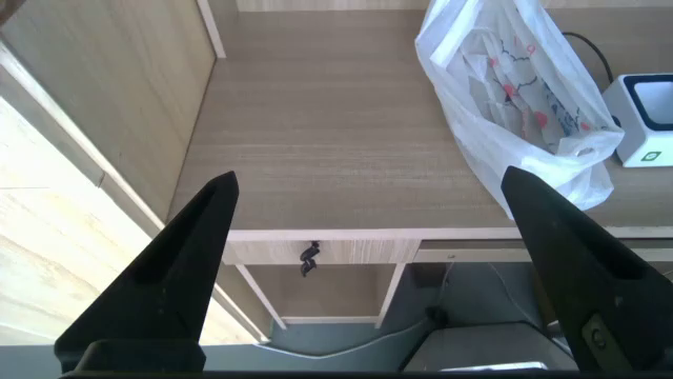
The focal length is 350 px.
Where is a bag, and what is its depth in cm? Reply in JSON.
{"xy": [519, 90], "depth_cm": 50.4}
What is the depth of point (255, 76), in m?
0.550
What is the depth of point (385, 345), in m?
0.992
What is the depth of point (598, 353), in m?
0.079
